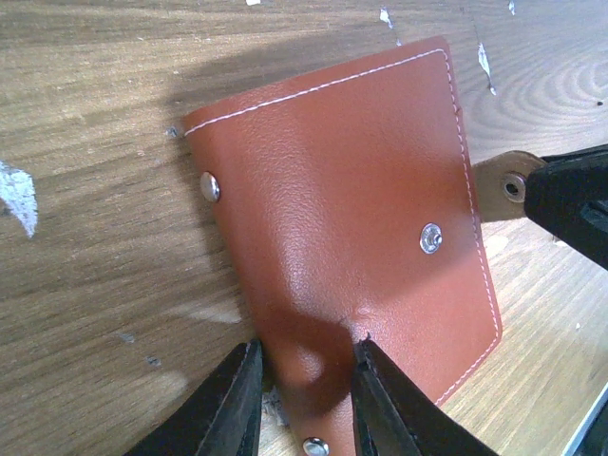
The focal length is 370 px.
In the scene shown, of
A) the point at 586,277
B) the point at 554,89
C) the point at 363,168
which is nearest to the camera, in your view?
the point at 363,168

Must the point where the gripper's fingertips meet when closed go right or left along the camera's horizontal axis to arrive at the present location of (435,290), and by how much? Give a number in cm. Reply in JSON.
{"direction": "right", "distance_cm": 3.9}

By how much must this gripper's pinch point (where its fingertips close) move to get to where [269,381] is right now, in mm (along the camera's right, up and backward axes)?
(-10, -6, -5)

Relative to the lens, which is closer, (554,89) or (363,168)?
(363,168)

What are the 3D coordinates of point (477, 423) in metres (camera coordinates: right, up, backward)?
(0.076, -0.084, -0.161)

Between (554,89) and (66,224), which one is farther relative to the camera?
(554,89)

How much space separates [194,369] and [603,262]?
10.9 centimetres

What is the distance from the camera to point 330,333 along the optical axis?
0.092 metres

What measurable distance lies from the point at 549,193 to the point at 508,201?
0.046 ft

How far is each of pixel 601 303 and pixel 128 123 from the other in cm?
29.1

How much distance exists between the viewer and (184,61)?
0.086 metres

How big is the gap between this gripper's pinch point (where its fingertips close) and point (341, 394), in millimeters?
12

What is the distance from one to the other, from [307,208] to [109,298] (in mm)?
47

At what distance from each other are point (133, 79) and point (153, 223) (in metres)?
0.032

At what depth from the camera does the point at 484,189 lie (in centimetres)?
12.0

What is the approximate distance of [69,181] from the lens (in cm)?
7.4

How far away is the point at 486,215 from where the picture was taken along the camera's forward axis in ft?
0.408

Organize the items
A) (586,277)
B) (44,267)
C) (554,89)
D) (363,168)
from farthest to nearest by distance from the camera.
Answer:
1. (586,277)
2. (554,89)
3. (363,168)
4. (44,267)

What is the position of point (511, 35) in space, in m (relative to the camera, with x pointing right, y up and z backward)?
(0.095, 0.089, -0.168)

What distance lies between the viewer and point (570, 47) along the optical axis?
202 millimetres

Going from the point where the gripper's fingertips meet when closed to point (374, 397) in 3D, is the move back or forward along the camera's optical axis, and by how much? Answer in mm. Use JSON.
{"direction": "back", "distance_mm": 24}

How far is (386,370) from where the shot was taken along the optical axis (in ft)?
0.244

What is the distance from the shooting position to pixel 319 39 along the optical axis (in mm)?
108

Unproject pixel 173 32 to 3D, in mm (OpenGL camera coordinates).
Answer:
(-30, 46, -85)

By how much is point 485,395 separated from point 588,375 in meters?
0.120

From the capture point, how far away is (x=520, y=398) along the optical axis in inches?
7.17

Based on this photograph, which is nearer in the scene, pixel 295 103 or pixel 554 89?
pixel 295 103
